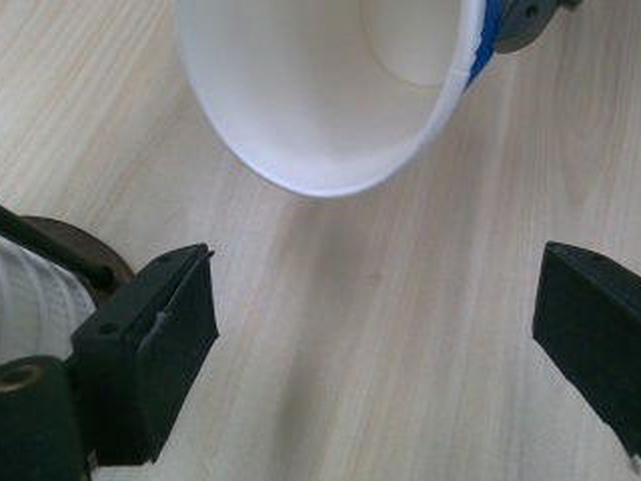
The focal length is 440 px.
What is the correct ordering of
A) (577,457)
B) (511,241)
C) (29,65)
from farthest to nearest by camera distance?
(29,65)
(511,241)
(577,457)

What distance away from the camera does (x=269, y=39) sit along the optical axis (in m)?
0.13

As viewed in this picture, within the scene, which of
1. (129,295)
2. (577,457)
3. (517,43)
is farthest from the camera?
(577,457)

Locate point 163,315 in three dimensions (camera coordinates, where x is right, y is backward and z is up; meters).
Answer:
(-0.027, -0.075, -0.013)

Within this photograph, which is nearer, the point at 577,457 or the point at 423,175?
the point at 577,457

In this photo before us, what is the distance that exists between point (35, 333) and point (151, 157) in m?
0.10

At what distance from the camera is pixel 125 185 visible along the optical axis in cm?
19.3

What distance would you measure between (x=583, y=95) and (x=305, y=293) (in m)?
0.17

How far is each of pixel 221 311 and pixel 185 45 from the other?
0.10 m

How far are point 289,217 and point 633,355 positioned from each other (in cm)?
14.3

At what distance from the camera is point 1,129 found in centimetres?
20.2

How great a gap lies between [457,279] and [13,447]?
15.9 centimetres

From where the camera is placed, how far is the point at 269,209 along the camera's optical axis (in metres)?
0.19

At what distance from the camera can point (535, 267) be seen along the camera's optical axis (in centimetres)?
18.2

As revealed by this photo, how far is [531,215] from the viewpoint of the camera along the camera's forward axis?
7.51 inches

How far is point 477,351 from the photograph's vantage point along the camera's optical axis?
170 mm

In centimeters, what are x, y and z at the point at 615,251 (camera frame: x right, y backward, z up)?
(12.9, -18.5, -0.5)

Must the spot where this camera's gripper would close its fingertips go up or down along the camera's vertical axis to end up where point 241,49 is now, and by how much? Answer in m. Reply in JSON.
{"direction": "up", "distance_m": 0.063}

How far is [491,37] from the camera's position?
115mm

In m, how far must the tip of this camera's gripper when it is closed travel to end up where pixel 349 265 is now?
0.07

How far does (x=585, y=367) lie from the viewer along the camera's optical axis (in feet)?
0.23

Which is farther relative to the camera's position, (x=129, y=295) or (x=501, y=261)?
(x=501, y=261)

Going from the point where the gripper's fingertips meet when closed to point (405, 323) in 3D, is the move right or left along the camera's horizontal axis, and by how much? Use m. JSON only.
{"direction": "right", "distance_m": 0.021}

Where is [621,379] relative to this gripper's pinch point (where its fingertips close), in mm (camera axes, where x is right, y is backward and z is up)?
(33, 50, -13)

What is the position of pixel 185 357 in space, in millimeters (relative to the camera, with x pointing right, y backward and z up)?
(-26, -83, -22)

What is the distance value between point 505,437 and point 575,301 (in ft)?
0.36

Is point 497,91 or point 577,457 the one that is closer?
point 577,457
